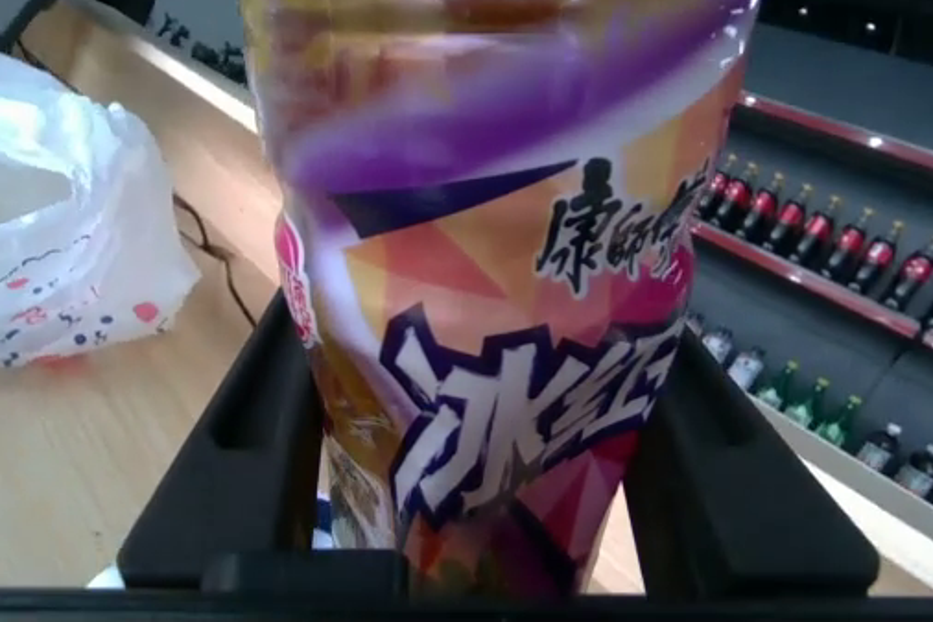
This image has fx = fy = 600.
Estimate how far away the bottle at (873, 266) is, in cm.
146.4
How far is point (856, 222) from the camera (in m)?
1.53
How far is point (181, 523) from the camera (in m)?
0.07
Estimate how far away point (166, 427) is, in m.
0.34
